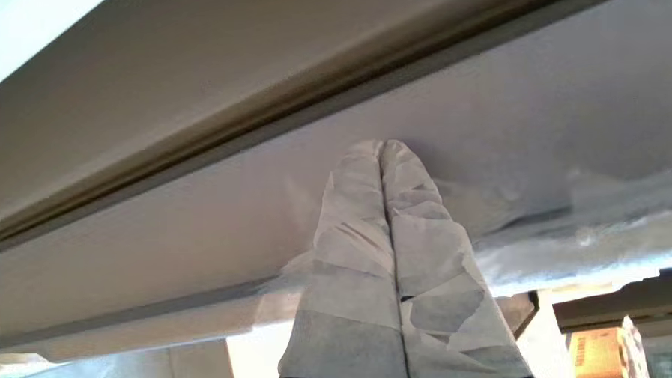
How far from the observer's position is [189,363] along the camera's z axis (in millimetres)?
1332

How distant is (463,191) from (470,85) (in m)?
0.032

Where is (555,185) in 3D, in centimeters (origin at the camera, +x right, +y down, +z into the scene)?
(6.3, -0.1, 14.2)

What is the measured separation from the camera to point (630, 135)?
129mm

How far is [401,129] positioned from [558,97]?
1.82 inches

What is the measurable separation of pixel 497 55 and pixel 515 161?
0.102 ft

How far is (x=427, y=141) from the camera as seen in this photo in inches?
6.01

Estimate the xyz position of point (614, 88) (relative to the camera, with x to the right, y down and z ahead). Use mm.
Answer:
(73, -27, 128)

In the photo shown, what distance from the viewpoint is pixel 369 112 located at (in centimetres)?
15.7

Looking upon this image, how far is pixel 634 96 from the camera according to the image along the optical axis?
0.415 ft

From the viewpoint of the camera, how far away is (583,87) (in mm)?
132

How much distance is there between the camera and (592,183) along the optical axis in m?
0.137

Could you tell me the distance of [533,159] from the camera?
5.61 inches

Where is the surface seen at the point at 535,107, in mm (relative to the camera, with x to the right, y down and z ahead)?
(56, -23, 138)

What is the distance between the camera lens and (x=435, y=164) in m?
0.154
